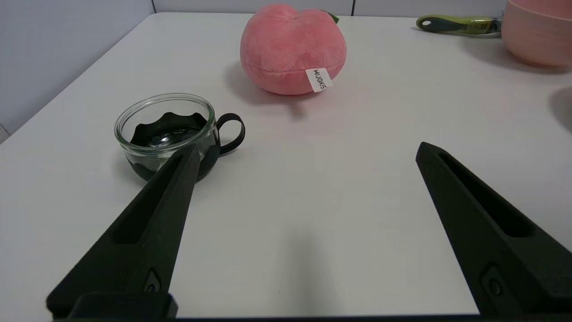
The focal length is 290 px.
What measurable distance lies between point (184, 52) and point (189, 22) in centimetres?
14.8

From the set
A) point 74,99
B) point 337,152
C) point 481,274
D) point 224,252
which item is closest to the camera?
point 481,274

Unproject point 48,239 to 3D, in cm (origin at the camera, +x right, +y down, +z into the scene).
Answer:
(-17.0, 5.3, 20.1)

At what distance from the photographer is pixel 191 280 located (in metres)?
0.181

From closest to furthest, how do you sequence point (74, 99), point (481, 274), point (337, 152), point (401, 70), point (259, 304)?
1. point (481, 274)
2. point (259, 304)
3. point (337, 152)
4. point (74, 99)
5. point (401, 70)

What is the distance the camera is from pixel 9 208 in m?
0.221

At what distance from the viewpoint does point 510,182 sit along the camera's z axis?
0.246 m

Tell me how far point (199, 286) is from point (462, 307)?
16.0cm

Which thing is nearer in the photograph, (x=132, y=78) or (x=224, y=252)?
(x=224, y=252)

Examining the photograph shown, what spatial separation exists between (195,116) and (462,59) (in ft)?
1.342

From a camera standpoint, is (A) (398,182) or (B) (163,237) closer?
(B) (163,237)

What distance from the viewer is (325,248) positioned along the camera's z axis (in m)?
0.199

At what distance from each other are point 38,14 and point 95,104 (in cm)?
11.5

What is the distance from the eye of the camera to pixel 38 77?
0.325 m

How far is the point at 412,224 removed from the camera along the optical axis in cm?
21.4

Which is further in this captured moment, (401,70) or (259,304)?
(401,70)

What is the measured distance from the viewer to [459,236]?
92 mm

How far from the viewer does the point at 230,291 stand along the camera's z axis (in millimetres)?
176

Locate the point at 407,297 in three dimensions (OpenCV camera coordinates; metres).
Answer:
(0.071, 0.081, 0.175)

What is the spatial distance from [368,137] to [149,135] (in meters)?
0.205

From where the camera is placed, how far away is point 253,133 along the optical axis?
29.3 cm

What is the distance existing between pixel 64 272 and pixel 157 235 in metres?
0.161

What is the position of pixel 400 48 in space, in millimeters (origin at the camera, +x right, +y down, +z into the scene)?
(178, -188, 462)
